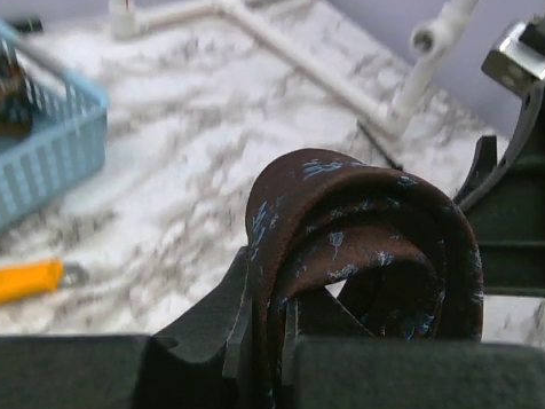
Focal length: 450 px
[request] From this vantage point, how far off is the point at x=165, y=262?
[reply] 42.7 cm
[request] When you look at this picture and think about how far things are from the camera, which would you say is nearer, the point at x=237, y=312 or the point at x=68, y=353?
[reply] the point at x=68, y=353
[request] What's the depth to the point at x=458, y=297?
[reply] 11.3 cm
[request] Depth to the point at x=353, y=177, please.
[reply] 9.8 cm
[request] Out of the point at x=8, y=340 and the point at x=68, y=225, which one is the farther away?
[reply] the point at x=68, y=225
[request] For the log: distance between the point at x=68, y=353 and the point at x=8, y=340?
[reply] 0.5 cm
